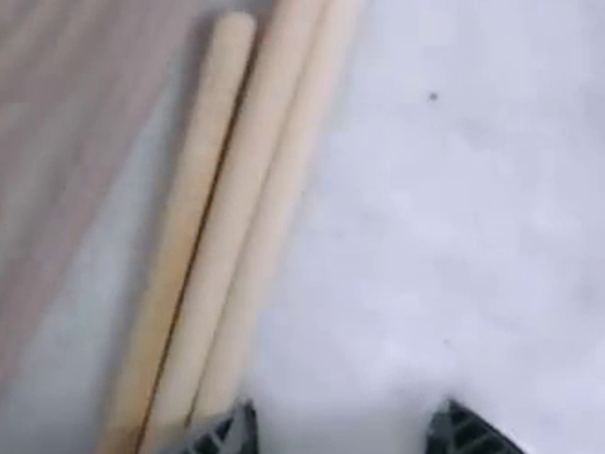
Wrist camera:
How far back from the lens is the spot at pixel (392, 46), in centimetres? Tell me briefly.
Roughly 11.6 centimetres.
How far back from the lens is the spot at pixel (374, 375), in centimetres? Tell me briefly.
Roughly 12.8 centimetres.
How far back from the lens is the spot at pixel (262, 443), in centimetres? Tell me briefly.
Roughly 13.1 centimetres.
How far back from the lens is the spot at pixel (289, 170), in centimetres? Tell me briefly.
Roughly 11.8 centimetres.
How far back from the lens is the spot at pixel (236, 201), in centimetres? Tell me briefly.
Roughly 11.8 centimetres.
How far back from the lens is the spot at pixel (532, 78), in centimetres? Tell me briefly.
Roughly 11.6 centimetres.
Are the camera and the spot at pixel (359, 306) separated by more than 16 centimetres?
no
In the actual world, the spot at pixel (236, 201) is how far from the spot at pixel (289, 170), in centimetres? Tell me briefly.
approx 0.9 centimetres
